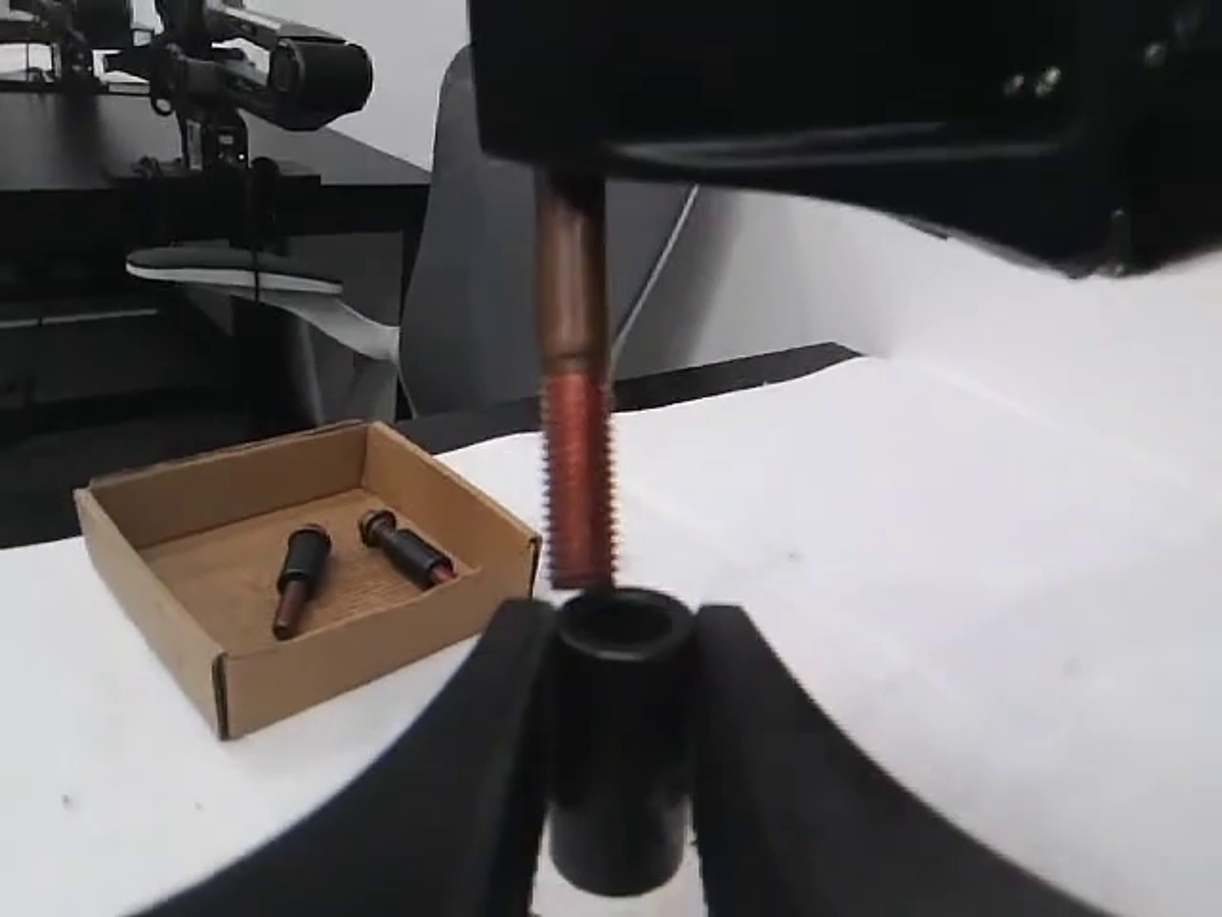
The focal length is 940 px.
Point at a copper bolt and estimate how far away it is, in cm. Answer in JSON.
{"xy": [569, 237], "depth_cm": 11.0}
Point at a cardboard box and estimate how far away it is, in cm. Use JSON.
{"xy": [184, 535], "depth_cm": 47.3}
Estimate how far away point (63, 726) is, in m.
0.352
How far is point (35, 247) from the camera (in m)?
1.120
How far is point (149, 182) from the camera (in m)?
1.166
